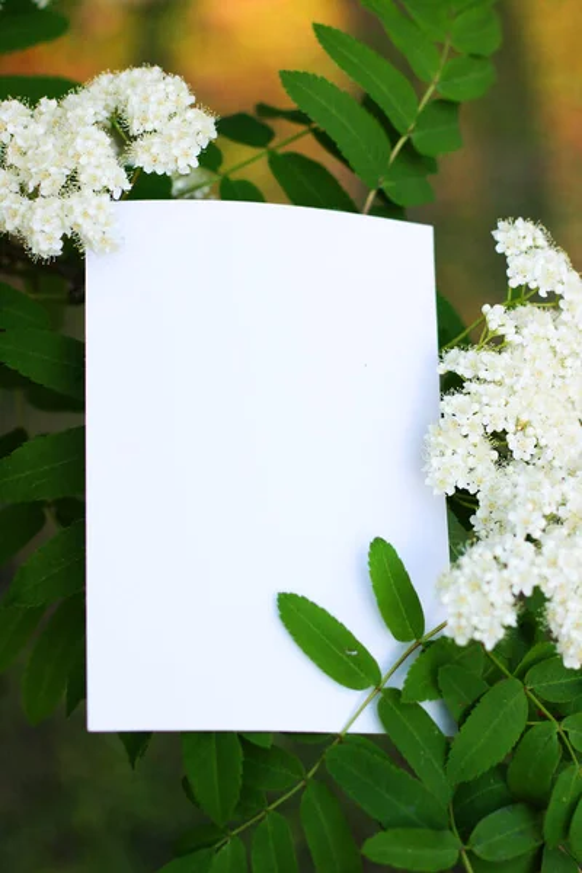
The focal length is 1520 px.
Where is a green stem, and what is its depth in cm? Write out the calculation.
Pixel: (336, 738)
Endpoints: (220, 846), (444, 622)
Size in pixels = sqrt((444 - 220)**2 + (846 - 622)**2) = 317 px
Physical size ~ 11.1 cm
Distance from the camera = focal length * physical size / size in pixels = 1520 * 11.1 / 317 = 53.2 cm
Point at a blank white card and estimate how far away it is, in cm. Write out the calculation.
Pixel: (249, 454)
Endpoints: (210, 729), (288, 210)
Size in pixels = sqrt((288 - 210)**2 + (729 - 210)**2) = 525 px
Physical size ~ 18.5 cm
Distance from the camera = focal length * physical size / size in pixels = 1520 * 18.5 / 525 = 53.6 cm
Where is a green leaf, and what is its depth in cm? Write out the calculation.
Pixel: (53, 659)
Endpoints: (31, 722), (77, 597)
Size in pixels = sqrt((77 - 31)**2 + (722 - 597)**2) = 133 px
Physical size ~ 5.5 cm
Distance from the camera = focal length * physical size / size in pixels = 1520 * 5.5 / 133 = 62.9 cm
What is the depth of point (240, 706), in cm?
51.6
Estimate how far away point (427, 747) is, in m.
0.524
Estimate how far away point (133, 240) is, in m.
0.543
